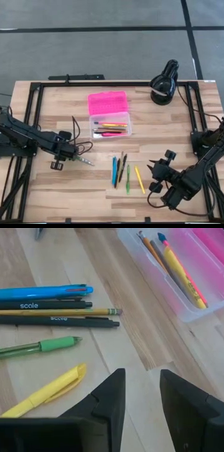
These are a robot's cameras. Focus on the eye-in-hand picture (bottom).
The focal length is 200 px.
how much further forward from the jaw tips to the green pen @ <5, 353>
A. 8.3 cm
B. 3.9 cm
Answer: A
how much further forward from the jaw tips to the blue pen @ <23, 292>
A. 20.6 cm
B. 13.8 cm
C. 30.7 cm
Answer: B
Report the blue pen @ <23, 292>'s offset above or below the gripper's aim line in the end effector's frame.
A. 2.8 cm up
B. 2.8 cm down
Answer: A
